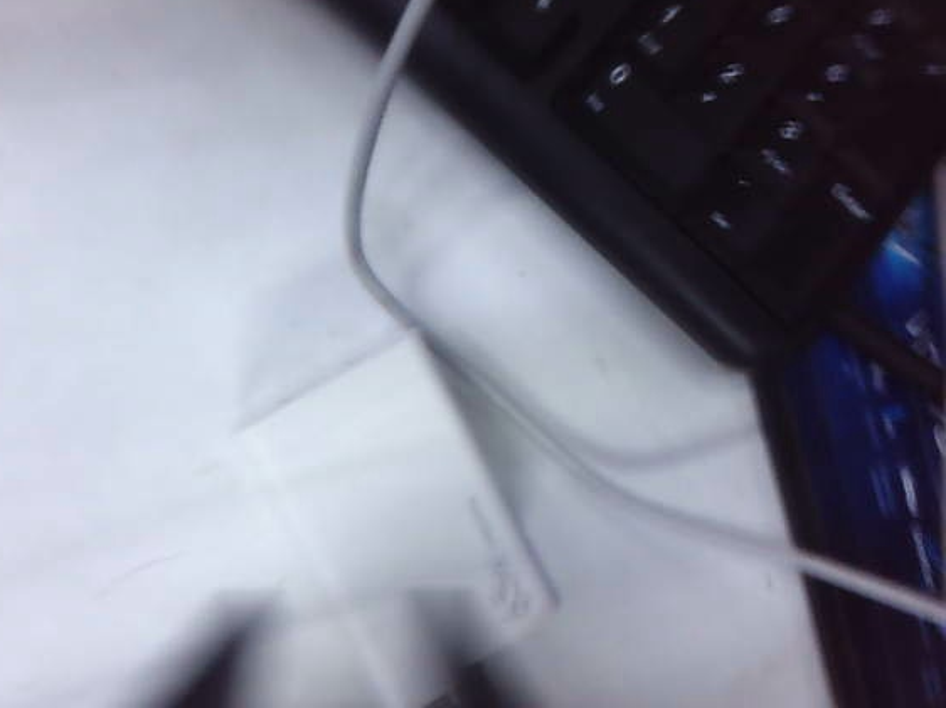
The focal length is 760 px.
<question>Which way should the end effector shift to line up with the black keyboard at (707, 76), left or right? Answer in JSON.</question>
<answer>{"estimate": "right"}</answer>
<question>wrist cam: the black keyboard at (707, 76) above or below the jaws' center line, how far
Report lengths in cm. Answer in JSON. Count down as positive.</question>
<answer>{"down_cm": -3.3}</answer>
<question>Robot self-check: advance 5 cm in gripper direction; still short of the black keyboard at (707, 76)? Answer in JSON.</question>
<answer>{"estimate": true}</answer>
